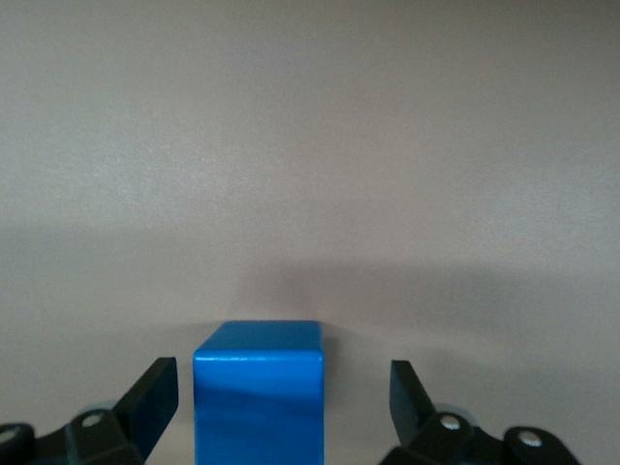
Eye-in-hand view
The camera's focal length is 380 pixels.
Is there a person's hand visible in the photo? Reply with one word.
No
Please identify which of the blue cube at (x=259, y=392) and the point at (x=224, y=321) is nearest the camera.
The blue cube at (x=259, y=392).
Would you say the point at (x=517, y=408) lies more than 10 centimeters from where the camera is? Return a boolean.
true
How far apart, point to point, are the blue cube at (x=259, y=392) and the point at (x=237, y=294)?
Estimated: 5.4 centimeters.
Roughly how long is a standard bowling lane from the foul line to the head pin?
It is about 18 metres, or 60 feet, long.
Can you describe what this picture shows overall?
A shiny blue block sits on a plain, pale surface near the bottom of the view, between the two black fingers of a gripper. Soft shadows fall across the surface, and the rest of it is empty.
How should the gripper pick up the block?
Centre the open fingers around the block, then close them gently on its opposite sides and lift.
